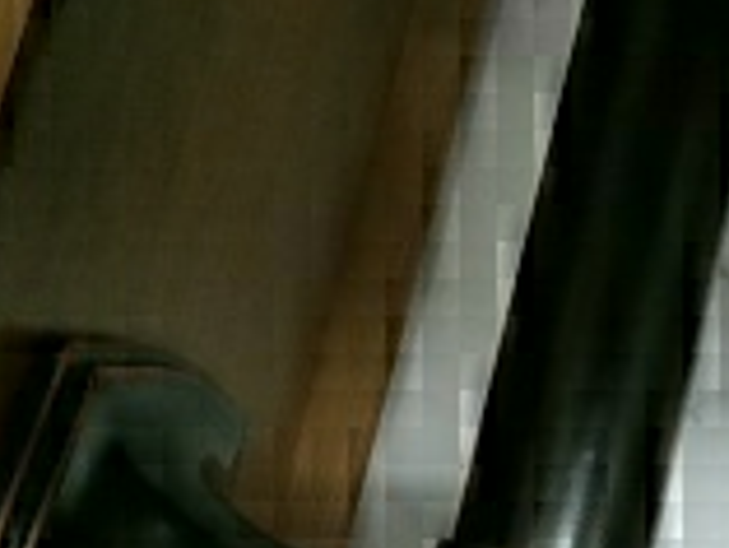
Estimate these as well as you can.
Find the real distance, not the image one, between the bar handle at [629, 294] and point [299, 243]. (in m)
0.073

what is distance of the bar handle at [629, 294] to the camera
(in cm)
12.7

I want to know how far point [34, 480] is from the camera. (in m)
0.124

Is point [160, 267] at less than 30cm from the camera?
yes

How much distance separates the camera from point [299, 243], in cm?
19.2

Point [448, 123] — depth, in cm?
23.6

